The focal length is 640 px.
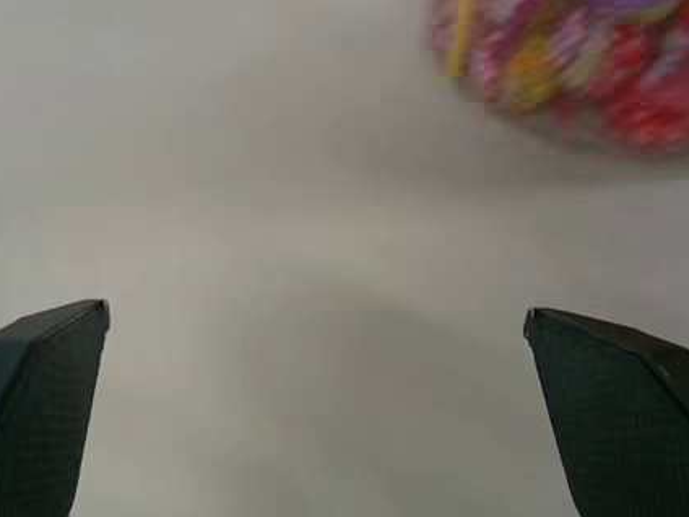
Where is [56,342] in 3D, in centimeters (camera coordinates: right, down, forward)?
(-3.5, 1.0, 7.5)

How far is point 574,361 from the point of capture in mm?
93

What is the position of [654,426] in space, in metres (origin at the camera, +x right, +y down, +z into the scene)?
(0.034, 0.019, 0.073)

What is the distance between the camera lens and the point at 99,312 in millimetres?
96

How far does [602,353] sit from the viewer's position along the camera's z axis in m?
0.085

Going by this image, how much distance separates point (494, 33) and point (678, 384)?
0.463 feet

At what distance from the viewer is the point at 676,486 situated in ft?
0.230

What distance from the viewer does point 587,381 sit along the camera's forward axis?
88 mm

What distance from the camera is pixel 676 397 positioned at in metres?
0.071

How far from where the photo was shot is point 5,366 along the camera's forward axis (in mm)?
66

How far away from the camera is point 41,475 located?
0.069 m

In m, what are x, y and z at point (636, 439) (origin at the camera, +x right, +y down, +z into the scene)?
(0.033, 0.021, 0.075)

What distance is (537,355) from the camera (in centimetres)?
10.6
